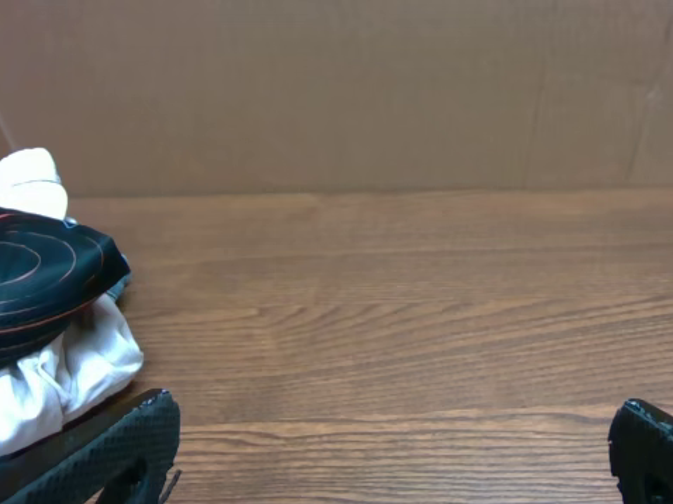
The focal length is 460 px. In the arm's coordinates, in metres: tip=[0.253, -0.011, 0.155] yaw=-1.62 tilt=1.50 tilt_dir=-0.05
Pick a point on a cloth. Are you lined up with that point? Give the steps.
Cloth: pixel (13, 407)
Where the gripper would land if it went straight down: below the picture
Error right in the picture ≈ -0.197 m
Error up in the picture ≈ 0.097 m
Picture right, in the arm's axes = (cos(yaw), sin(yaw)) = (cos(-1.62), sin(-1.62)) = (-0.049, -0.999)
Picture up, in the arm's axes = (-sin(yaw), cos(yaw)) = (0.999, -0.049)
Move = error right × picture right + error up × picture up = -0.197 × (-0.049, -0.999) + 0.097 × (0.999, -0.049) = (0.107, 0.192) m
Target = tip + move = (0.253, -0.011) + (0.107, 0.192) = (0.360, 0.181) m
Distance to move = √(0.107² + 0.192²) = 0.220 m
Lined up (within 0.02 m)? 0.220 ≥ 0.02, so no
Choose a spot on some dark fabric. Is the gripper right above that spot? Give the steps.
Dark fabric: pixel (35, 265)
Where the gripper would land if it went straight down: below the picture
Error right in the picture ≈ -0.196 m
Error up in the picture ≈ 0.145 m
Picture right, in the arm's axes = (cos(yaw), sin(yaw)) = (cos(-1.62), sin(-1.62)) = (-0.049, -0.999)
Picture up, in the arm's axes = (-sin(yaw), cos(yaw)) = (0.999, -0.049)
Move = error right × picture right + error up × picture up = -0.196 × (-0.049, -0.999) + 0.145 × (0.999, -0.049) = (0.154, 0.189) m
Target = tip + move = (0.253, -0.011) + (0.154, 0.189) = (0.407, 0.178) m
Distance to move = √(0.154² + 0.189²) = 0.244 m
Lined up (within 0.02 m)? 0.244 ≥ 0.02, so no
